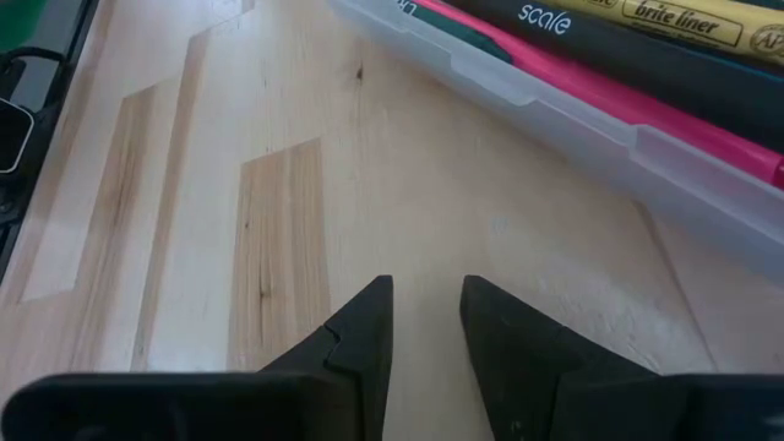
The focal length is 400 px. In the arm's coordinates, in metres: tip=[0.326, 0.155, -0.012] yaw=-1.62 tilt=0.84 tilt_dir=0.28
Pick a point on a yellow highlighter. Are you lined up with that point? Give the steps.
Yellow highlighter: pixel (739, 28)
Spot straight below the gripper: (437, 297)
Gap right in the image ≈ 0.075 m
Gap up in the image ≈ 0.043 m
Image right, in the arm's axes = (cos(yaw), sin(yaw)) = (cos(-1.62), sin(-1.62)) = (-0.049, -0.999)
Image up, in the arm's axes = (-sin(yaw), cos(yaw)) = (0.999, -0.049)
Move = gap right * image right + gap up * image up = 0.075 * (-0.049, -0.999) + 0.043 * (0.999, -0.049) = (0.039, -0.077) m
Goal = tip + move = (0.326, 0.155) + (0.039, -0.077) = (0.365, 0.078) m
Length of the move = sqrt(0.039^2 + (-0.077)^2) = 0.086 m
Lined up (within 0.02 m)? 0.086 >= 0.02, so no
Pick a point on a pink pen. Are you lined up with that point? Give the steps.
Pink pen: pixel (625, 103)
Spot straight below the gripper: (437, 297)
Gap right in the image ≈ 0.051 m
Gap up in the image ≈ 0.029 m
Image right, in the arm's axes = (cos(yaw), sin(yaw)) = (cos(-1.62), sin(-1.62)) = (-0.049, -0.999)
Image up, in the arm's axes = (-sin(yaw), cos(yaw)) = (0.999, -0.049)
Move = gap right * image right + gap up * image up = 0.051 * (-0.049, -0.999) + 0.029 * (0.999, -0.049) = (0.026, -0.052) m
Goal = tip + move = (0.326, 0.155) + (0.026, -0.052) = (0.352, 0.103) m
Length of the move = sqrt(0.026^2 + (-0.052)^2) = 0.058 m
Lined up (within 0.02 m)? 0.058 >= 0.02, so no
